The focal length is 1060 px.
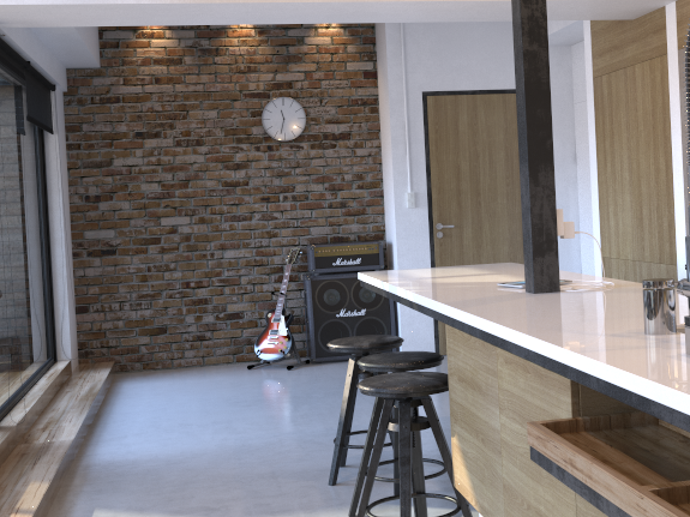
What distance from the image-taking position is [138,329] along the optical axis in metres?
8.70

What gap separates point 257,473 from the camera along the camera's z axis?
5.15 meters

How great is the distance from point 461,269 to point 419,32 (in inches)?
146

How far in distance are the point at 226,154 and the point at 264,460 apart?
384cm

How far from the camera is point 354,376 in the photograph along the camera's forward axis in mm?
4889

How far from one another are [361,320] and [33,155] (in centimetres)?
278

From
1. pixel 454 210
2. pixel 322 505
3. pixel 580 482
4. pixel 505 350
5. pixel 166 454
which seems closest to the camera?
pixel 580 482

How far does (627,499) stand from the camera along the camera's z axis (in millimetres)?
1809

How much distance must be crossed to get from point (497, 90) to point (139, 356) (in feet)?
11.8

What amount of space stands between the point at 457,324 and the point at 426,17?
2778 mm

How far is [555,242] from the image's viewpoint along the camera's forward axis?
147 inches

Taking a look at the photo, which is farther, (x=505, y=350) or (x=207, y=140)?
(x=207, y=140)

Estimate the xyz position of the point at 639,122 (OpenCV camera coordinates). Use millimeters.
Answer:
(1715, -791, 6076)

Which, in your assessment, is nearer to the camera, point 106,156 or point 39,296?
point 39,296

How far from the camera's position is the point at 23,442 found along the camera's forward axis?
18.9 feet

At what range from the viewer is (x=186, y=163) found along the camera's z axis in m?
8.69

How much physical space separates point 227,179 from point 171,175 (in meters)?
0.45

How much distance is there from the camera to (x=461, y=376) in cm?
340

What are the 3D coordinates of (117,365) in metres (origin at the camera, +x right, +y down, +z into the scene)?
(-1.80, 0.85, 8.68)

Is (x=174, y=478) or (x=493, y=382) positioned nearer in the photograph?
(x=493, y=382)

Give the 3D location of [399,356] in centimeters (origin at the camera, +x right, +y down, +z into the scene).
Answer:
(22, 40, 432)

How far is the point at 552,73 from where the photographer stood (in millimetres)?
8600

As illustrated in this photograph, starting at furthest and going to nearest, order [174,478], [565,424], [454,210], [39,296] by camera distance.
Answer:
[454,210]
[39,296]
[174,478]
[565,424]
